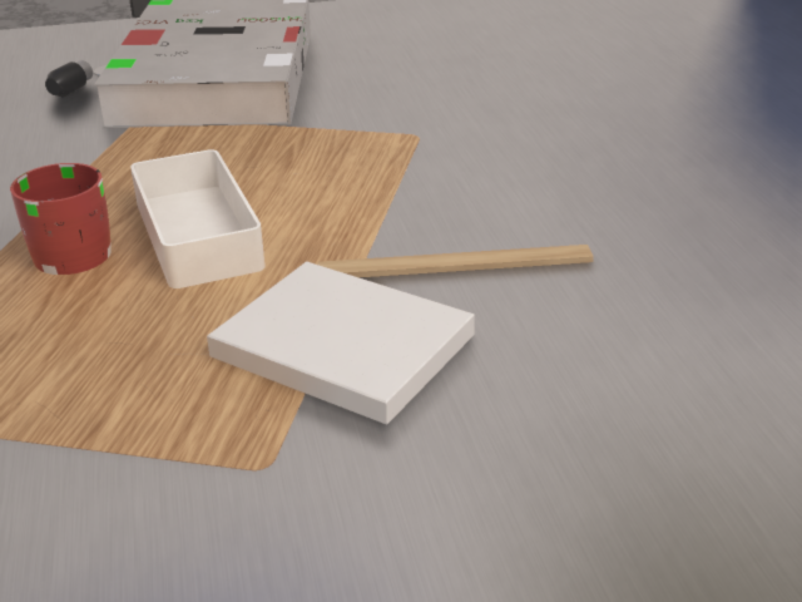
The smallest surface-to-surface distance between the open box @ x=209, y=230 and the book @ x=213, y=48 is 103 millimetres.
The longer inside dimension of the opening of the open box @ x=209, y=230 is 111 millimetres.
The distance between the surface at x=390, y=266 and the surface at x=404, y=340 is 88 millimetres.
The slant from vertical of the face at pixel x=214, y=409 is 90 degrees.
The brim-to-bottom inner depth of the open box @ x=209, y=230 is 25 millimetres.
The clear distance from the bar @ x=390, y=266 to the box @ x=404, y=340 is 5 millimetres.
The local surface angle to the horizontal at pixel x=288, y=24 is 0 degrees.
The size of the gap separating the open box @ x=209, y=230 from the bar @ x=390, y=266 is 30 millimetres.
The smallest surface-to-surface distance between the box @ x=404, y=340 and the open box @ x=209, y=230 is 30 millimetres.
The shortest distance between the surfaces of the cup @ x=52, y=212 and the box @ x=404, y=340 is 113 millimetres.
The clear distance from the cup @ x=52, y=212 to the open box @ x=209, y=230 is 21 millimetres.
